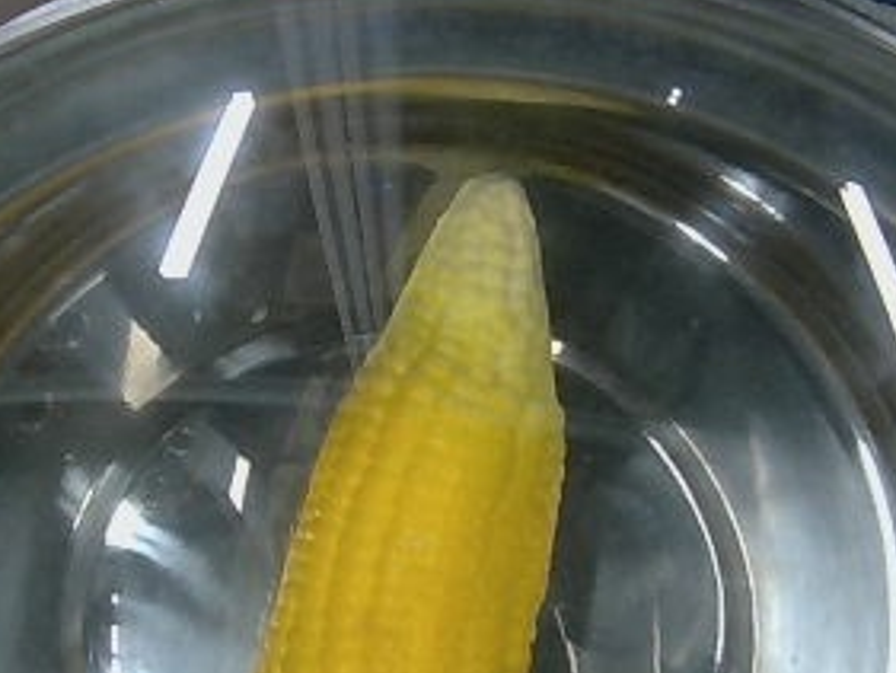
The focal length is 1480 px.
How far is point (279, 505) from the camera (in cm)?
28.0
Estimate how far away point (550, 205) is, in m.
0.23
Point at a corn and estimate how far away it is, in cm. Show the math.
Pixel: (422, 540)
Edges: (312, 486), (548, 552)
Size in pixels = √((548 − 312)² + (552 − 486)²) = 245 px
Real size ≈ 4.0 cm
Distance from the camera = focal length × real size / size in pixels = 1480 × 4.0 / 245 = 24.2 cm
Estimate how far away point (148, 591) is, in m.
0.28
